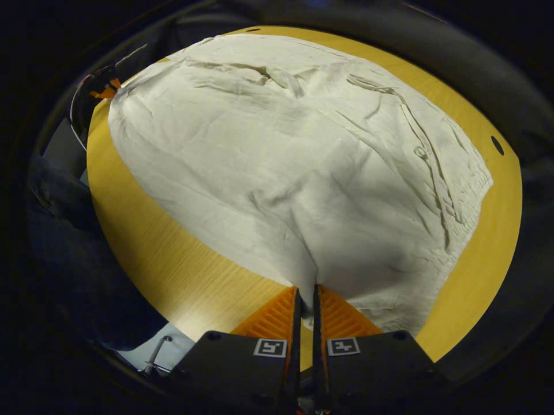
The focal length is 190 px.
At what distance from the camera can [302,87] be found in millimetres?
179

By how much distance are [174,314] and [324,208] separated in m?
0.196

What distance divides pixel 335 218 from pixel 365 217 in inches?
1.01

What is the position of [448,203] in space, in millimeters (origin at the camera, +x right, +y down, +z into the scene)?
(178, -7, 133)

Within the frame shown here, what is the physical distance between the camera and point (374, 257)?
0.131 meters

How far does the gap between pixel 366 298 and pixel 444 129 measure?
270 millimetres

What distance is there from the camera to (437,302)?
111 millimetres

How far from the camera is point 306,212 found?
0.469 ft

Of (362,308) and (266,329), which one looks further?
(362,308)

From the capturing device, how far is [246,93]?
0.178 m

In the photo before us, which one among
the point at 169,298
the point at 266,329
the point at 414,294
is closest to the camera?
the point at 266,329

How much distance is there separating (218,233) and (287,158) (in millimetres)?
93

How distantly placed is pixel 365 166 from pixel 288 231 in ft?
0.314

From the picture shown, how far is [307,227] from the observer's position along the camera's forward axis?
0.141 m

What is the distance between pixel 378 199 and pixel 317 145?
7.8 cm

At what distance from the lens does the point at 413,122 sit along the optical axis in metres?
0.160

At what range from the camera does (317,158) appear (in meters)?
0.154

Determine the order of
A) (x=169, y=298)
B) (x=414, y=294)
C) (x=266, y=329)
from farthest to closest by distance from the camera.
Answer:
(x=169, y=298) → (x=414, y=294) → (x=266, y=329)

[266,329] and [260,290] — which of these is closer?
[266,329]

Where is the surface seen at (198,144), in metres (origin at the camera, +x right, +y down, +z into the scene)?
(-0.085, -0.074, 0.172)

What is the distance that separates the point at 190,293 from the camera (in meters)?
0.145

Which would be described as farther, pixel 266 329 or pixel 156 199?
pixel 156 199

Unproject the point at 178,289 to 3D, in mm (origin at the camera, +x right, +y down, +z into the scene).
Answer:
(-101, 89, 147)
